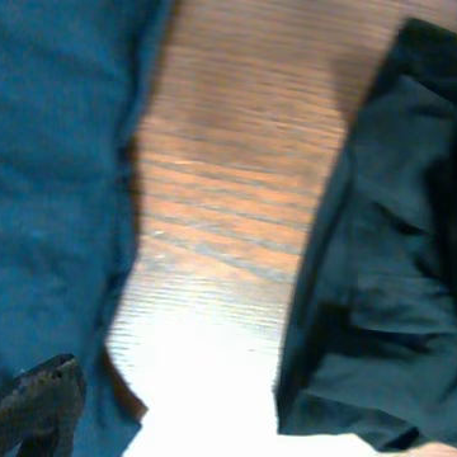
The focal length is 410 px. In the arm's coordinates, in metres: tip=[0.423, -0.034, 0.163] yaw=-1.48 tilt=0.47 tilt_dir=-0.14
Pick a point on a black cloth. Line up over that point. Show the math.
Black cloth: at (387, 335)
Going straight down, the gripper lands at: (247, 282)
Error right in the picture ~ 0.088 m
Error up in the picture ~ -0.032 m
Picture right, in the arm's axes = (cos(yaw), sin(yaw)) = (cos(-1.48), sin(-1.48)) = (0.091, -0.996)
Picture up, in the arm's axes = (-sin(yaw), cos(yaw)) = (0.996, 0.091)
Move = error right * picture right + error up * picture up = 0.088 * (0.091, -0.996) + (-0.032) * (0.996, 0.091) = (-0.024, -0.091) m
Target = tip + move = (0.423, -0.034) + (-0.024, -0.091) = (0.399, -0.125) m
Length of the move = sqrt((-0.024)**2 + (-0.091)**2) = 0.094 m
Lined up already (within 0.02 m)? 0.094 >= 0.02, so no
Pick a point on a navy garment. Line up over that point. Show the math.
Navy garment: at (10, 80)
Going straight down, the gripper lands at: (247, 282)
Error right in the picture ~ -0.115 m
Error up in the picture ~ 0.102 m
Picture right, in the arm's axes = (cos(yaw), sin(yaw)) = (cos(-1.48), sin(-1.48)) = (0.091, -0.996)
Picture up, in the arm's axes = (-sin(yaw), cos(yaw)) = (0.996, 0.091)
Move = error right * picture right + error up * picture up = -0.115 * (0.091, -0.996) + 0.102 * (0.996, 0.091) = (0.091, 0.124) m
Target = tip + move = (0.423, -0.034) + (0.091, 0.124) = (0.514, 0.090) m
Length of the move = sqrt(0.091**2 + 0.124**2) = 0.154 m
Lined up already (within 0.02 m)? 0.154 >= 0.02, so no
